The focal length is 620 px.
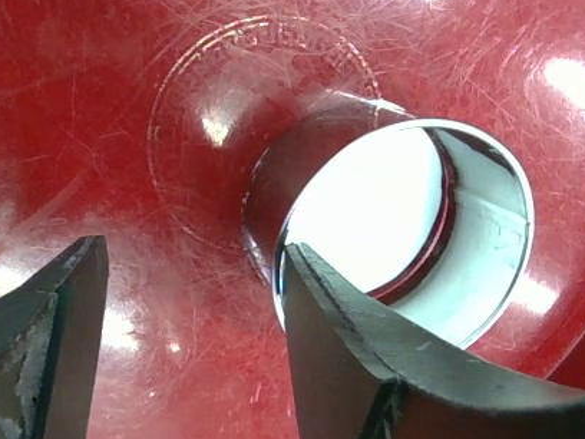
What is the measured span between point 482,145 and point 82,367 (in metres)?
0.109

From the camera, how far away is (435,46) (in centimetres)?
18.5

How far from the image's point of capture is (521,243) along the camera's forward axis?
178 mm

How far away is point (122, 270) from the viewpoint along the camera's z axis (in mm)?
177

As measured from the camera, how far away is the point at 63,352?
9.9 centimetres

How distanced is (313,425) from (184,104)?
0.093m

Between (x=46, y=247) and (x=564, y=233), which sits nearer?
(x=46, y=247)

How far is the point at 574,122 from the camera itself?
209mm

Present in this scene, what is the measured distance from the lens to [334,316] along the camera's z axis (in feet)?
0.324

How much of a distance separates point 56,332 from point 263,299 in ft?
0.348

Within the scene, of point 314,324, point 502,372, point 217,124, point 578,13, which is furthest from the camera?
point 578,13

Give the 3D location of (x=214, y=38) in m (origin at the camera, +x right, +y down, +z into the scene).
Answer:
(-0.021, -0.049, 0.163)

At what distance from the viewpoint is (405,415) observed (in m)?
0.065

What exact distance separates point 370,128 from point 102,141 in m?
0.071

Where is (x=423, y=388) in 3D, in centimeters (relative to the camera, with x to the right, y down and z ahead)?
(1.3, 1.7, 6.9)

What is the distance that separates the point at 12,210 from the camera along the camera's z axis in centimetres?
16.1

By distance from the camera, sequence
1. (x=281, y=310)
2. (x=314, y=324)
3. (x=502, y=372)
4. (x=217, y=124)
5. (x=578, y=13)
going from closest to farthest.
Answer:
(x=502, y=372) < (x=314, y=324) < (x=281, y=310) < (x=217, y=124) < (x=578, y=13)

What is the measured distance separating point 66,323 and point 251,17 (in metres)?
0.100

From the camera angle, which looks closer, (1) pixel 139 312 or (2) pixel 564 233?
(1) pixel 139 312

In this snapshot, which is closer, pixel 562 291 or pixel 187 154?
pixel 187 154

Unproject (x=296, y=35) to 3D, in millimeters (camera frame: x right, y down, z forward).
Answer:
(0, -51, 170)

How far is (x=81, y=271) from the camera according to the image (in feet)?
0.375

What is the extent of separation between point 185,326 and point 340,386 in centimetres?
10.8
